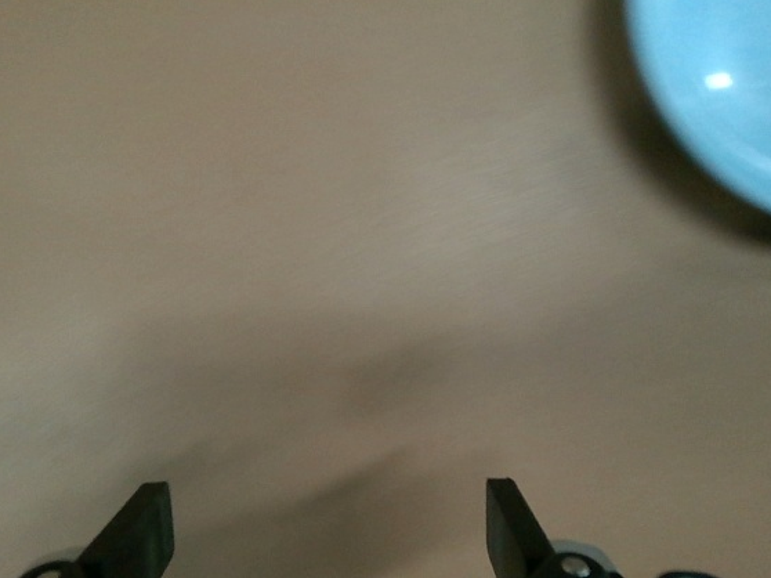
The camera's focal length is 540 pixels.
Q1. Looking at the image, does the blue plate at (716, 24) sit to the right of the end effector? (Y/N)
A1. Y.

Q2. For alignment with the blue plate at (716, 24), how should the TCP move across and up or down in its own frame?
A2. 0.160 m right, 0.165 m up.

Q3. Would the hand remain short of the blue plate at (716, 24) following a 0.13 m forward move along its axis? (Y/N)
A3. N.

